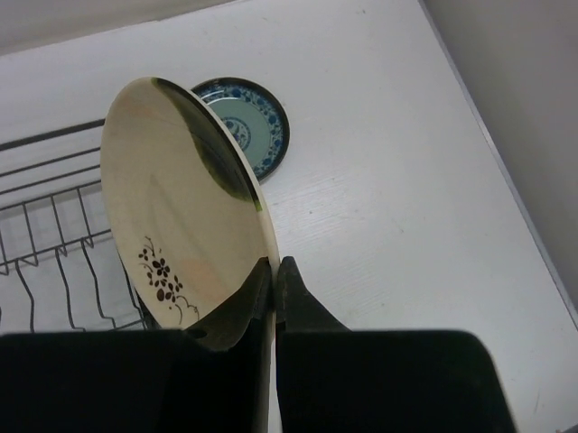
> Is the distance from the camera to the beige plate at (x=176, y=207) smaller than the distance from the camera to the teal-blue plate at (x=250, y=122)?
yes
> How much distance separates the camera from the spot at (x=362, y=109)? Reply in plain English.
The spot at (x=362, y=109) appears at a camera distance of 0.501 meters.
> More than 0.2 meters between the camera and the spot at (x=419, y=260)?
yes
